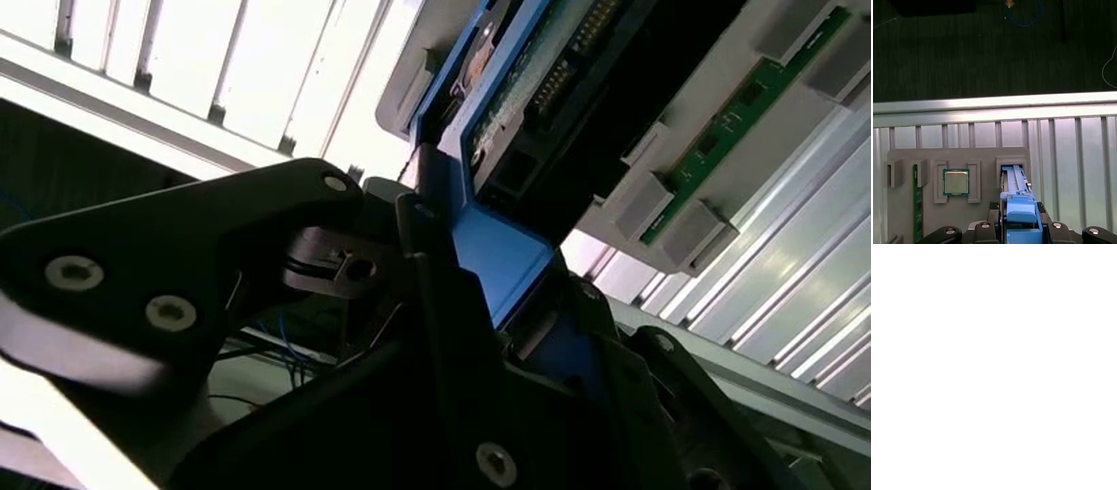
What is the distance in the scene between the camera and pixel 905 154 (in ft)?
0.971

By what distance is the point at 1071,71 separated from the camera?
1.113 meters

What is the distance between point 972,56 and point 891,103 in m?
0.893

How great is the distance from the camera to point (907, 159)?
0.295 meters

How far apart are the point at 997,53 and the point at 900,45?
0.543 m

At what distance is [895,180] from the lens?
0.906ft

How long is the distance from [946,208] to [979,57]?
3.184 feet

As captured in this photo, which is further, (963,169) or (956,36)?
(956,36)

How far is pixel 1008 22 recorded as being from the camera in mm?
1135

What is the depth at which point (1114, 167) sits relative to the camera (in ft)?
0.952

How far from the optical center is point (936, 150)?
294 millimetres

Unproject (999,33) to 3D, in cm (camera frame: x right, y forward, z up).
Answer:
(2.8, 113.3, 49.9)

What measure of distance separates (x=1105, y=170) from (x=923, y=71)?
1.079 meters

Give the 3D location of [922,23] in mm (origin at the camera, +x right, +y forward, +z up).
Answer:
(-409, 1148, 553)

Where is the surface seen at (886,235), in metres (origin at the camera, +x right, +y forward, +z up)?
(-0.159, 0.299, -0.167)

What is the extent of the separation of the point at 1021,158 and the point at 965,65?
95.0cm

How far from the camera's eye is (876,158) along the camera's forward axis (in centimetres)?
30.4

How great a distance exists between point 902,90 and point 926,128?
954 mm

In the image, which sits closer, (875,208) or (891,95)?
(875,208)

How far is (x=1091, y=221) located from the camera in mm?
288
